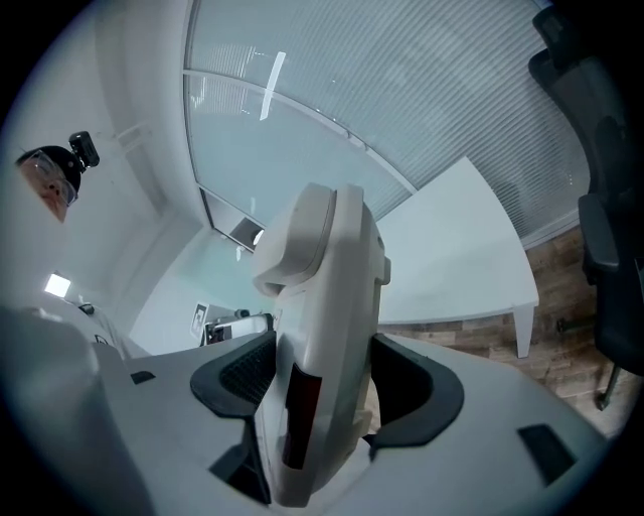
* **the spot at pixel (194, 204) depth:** 155.5cm
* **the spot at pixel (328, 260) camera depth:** 7.3cm
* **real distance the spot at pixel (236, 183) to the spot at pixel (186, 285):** 153.3cm
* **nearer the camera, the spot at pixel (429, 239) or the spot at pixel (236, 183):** the spot at pixel (429, 239)
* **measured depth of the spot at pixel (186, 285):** 158.0cm
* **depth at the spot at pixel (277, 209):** 113.9cm
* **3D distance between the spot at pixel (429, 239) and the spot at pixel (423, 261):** 7.9cm
